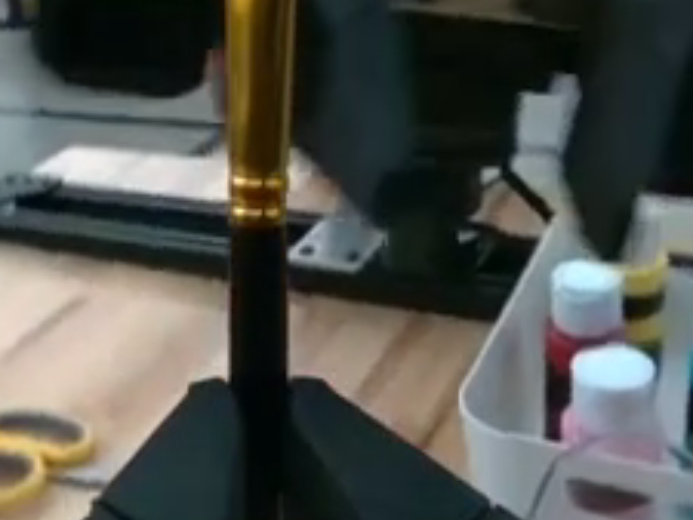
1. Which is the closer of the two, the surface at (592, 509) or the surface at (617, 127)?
the surface at (617, 127)
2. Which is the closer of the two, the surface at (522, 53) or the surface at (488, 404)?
the surface at (522, 53)
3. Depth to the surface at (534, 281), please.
around 476 millimeters
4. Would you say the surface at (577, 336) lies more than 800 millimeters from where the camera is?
no
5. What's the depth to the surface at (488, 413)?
around 414 millimeters
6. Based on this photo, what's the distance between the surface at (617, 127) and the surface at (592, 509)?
around 245 millimeters
